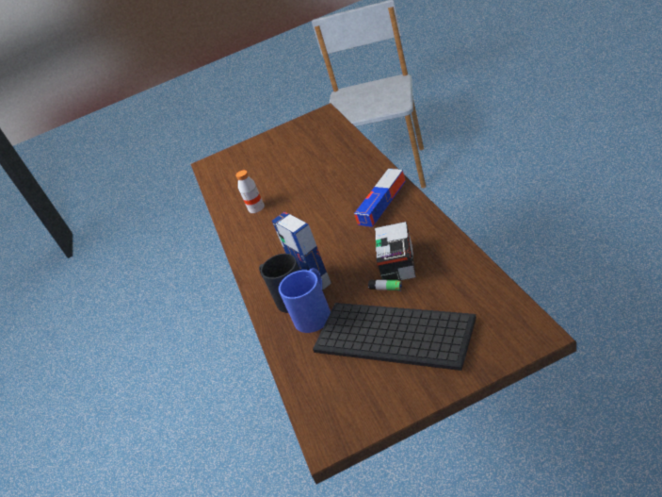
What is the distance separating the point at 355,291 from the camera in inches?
52.96

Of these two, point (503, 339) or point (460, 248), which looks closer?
point (503, 339)

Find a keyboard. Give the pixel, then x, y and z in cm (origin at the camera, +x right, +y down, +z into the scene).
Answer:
[397, 335], at (12.9, 16.7, 119.2)

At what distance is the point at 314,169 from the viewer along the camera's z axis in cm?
179.6

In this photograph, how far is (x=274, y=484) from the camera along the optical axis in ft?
6.990

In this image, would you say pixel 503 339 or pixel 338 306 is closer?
pixel 503 339

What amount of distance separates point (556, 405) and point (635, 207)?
1.087m

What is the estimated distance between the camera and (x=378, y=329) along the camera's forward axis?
1.222 meters

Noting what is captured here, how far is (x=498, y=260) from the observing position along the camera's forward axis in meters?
2.659

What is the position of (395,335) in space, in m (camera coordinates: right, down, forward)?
(0.124, 0.168, 1.198)

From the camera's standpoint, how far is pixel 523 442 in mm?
1991

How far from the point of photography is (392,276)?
1.327 metres

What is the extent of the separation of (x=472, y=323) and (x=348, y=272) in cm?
33.8

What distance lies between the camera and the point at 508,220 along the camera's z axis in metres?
2.844

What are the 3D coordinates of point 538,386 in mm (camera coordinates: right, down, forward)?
(718, 477, 2134)

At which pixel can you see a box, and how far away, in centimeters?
[395, 252], 131.2 centimeters

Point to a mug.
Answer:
[307, 306]

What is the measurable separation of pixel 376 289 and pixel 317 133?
79.4cm

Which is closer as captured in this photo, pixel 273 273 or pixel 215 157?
pixel 273 273

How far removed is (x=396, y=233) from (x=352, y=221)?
212 millimetres
